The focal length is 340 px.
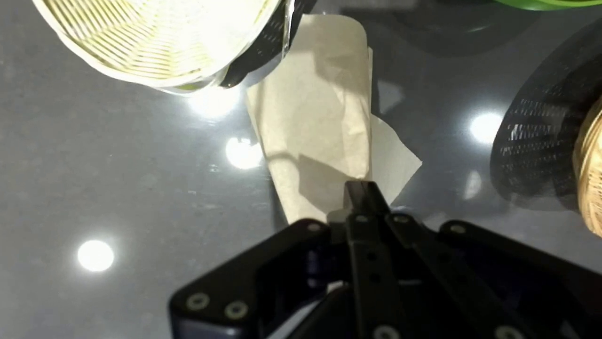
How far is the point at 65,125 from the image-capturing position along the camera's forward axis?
0.330 meters

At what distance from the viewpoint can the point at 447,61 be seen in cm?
33.2

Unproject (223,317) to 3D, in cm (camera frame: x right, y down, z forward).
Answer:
(-1.9, 3.6, 8.5)

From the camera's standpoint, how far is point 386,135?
1.143 feet

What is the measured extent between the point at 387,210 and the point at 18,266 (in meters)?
0.415

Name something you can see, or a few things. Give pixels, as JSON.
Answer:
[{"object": "folded napkin", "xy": [314, 108]}]

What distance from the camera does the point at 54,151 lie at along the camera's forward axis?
33.6cm

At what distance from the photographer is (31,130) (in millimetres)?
329

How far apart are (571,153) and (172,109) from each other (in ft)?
1.347

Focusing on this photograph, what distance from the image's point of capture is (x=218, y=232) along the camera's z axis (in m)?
0.367

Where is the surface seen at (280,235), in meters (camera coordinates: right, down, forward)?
(-0.007, 0.022, 0.116)

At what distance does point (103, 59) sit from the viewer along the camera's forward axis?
222 millimetres

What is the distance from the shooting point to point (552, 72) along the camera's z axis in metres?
0.339

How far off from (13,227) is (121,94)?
0.604ft

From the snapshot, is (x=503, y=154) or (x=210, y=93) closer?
(x=210, y=93)

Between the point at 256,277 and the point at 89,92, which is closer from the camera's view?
the point at 256,277

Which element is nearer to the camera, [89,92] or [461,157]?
[89,92]

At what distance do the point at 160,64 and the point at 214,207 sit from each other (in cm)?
16.9
